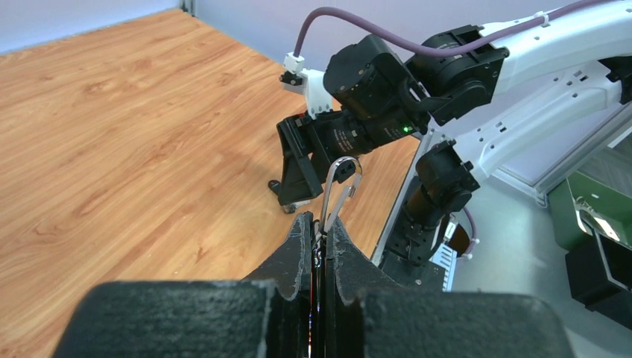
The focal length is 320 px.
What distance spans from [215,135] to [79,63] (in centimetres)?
29.3

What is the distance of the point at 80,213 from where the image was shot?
0.407 meters

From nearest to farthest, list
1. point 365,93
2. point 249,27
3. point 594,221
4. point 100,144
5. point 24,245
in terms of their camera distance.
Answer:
point 365,93
point 24,245
point 100,144
point 594,221
point 249,27

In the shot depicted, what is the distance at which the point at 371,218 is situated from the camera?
549 millimetres

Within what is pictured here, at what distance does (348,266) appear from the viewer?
0.086 m

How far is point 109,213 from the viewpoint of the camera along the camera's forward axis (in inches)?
16.46

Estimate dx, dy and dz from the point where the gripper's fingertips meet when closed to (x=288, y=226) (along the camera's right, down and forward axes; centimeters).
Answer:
(-4.9, 4.9, 34.0)

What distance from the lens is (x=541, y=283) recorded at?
562 millimetres

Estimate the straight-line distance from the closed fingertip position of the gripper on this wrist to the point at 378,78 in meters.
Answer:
0.189

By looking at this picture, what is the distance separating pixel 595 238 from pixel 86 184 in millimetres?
823

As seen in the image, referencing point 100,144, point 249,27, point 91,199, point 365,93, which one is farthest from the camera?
point 249,27

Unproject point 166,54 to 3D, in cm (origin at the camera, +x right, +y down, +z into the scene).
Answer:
(-33.1, -27.2, 68.1)

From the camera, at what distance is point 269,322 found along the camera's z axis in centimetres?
3.2

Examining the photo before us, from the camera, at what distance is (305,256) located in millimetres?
94

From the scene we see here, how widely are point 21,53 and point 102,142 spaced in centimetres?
26.5

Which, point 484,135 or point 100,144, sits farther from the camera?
point 100,144

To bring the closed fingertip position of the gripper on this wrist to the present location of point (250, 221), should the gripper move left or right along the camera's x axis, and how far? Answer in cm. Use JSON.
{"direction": "left", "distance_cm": 10.4}

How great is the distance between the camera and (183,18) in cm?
80.3

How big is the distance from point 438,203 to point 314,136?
0.742 feet

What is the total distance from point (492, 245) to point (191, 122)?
58.9cm

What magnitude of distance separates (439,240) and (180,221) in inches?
16.36

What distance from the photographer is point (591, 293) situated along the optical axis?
0.528 metres

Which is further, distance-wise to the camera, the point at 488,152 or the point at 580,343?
the point at 580,343

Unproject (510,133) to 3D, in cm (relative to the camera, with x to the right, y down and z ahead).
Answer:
(25.3, -6.5, 42.9)

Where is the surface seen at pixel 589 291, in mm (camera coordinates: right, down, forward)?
(445, 181, 528)

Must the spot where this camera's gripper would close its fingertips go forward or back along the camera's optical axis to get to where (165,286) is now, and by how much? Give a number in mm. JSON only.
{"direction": "back", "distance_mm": 115}

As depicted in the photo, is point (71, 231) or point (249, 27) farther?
point (249, 27)
